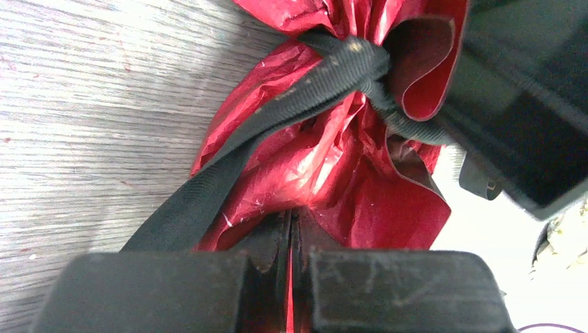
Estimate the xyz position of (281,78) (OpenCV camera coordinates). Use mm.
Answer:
(-4, -29, 97)

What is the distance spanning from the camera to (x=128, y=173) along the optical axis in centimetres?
10.7

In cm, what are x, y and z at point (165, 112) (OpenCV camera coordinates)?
(-4.6, -2.0, 10.6)

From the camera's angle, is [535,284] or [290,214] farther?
[535,284]

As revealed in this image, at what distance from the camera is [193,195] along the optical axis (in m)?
0.092

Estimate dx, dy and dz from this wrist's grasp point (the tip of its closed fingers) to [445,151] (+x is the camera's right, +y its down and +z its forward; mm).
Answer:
(120, -31, 81)

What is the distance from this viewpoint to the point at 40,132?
0.089 meters

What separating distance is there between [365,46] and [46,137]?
0.097m

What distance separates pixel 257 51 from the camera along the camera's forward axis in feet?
0.384

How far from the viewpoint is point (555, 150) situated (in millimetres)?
76

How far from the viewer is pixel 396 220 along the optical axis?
137 millimetres

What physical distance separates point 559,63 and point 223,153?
0.299ft

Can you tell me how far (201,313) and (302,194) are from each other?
0.072 meters

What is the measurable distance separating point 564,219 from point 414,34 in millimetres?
630

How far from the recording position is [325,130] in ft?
0.316

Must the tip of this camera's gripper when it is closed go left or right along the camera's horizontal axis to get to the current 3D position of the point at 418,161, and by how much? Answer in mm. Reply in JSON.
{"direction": "right", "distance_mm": 61}

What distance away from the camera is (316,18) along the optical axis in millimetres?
88

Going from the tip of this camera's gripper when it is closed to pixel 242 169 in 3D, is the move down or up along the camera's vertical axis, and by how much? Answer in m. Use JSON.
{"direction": "up", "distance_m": 0.017}

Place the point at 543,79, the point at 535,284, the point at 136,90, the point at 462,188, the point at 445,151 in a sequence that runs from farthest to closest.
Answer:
1. the point at 535,284
2. the point at 462,188
3. the point at 445,151
4. the point at 136,90
5. the point at 543,79

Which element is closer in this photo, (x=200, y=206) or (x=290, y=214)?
(x=200, y=206)

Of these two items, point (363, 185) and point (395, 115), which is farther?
point (363, 185)

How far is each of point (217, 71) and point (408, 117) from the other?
7.3cm

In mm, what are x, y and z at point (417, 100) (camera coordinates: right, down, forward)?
(41, -23, 99)

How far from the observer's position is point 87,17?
0.085 meters

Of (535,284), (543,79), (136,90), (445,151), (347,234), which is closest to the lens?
(543,79)

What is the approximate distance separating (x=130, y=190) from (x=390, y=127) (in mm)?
102

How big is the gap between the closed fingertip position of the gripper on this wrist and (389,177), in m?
0.050
